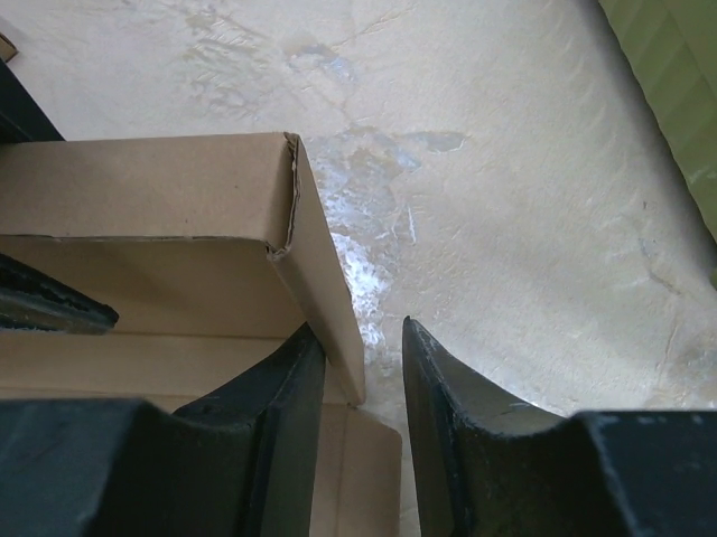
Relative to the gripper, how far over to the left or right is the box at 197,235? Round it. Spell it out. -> left: three centimetres
